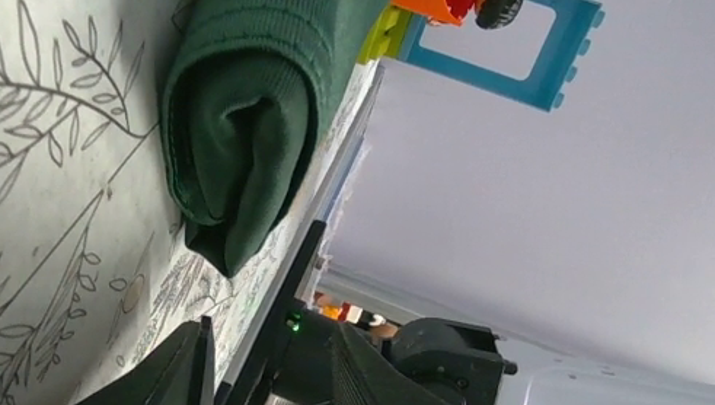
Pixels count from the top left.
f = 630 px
The surface at (648, 197) is how far from the camera? Roughly is fine.
Answer: 66 cm
What's the range from the camera to the surface at (144, 398)? Roughly is fine.
Answer: 9 cm
How much farther from the camera is the surface at (424, 166) than the surface at (41, 79)? Roughly is fine.
Answer: 62 cm
